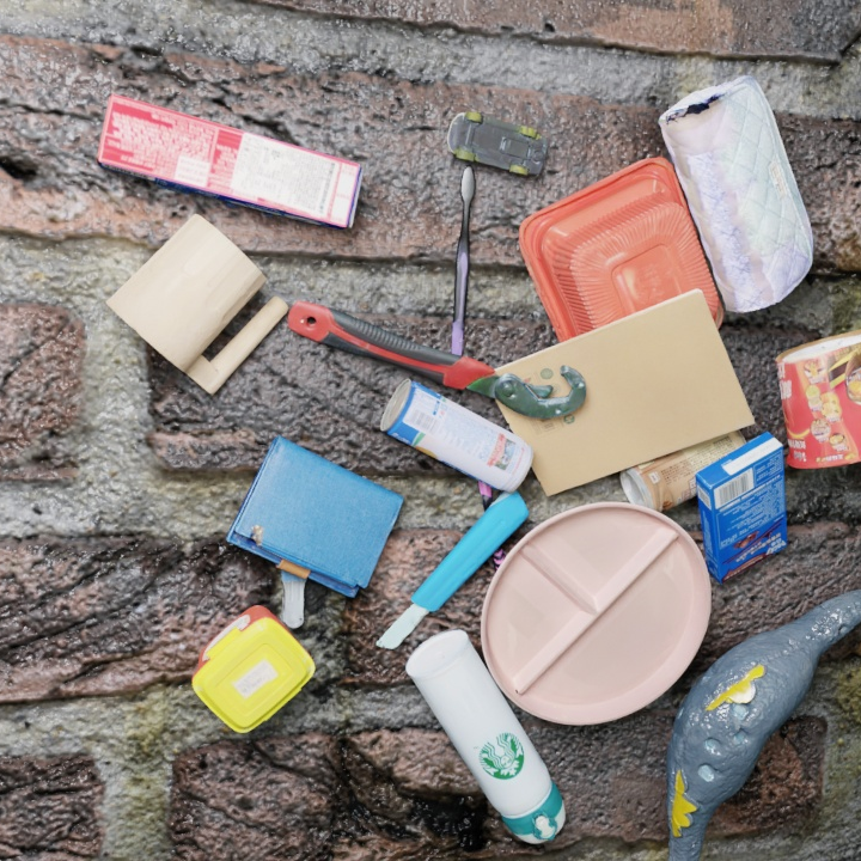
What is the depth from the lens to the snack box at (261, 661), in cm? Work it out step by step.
Edges: (209, 709), (291, 632)
Physical size across the line of sight ≈ 9.9 cm
Apparent size = √((291 - 209)² + (709 - 632)²) = 112 px
Focal length ≈ 1100 px
Depth = focal length · physical size / apparent size = 1100 · 9.9 / 112 = 97.2 cm
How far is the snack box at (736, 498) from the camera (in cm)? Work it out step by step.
Edges: (769, 433), (717, 581)
Physical size across the line of sight ≈ 15.4 cm
Apparent size = √((769 - 717)² + (581 - 433)²) = 157 px
Depth = focal length · physical size / apparent size = 1100 · 15.4 / 157 = 107.9 cm
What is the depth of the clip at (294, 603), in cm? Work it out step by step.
Edges: (293, 573), (292, 629)
Physical size across the line of sight ≈ 5.1 cm
Apparent size = √((293 - 292)² + (629 - 573)²) = 56 px
Depth = focal length · physical size / apparent size = 1100 · 5.1 / 56 = 100.2 cm
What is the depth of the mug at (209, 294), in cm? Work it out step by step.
Edges: (150, 257), (253, 350)
Physical size across the line of sight ≈ 11.5 cm
Apparent size = √((253 - 150)² + (350 - 257)²) = 139 px
Depth = focal length · physical size / apparent size = 1100 · 11.5 / 139 = 91.0 cm
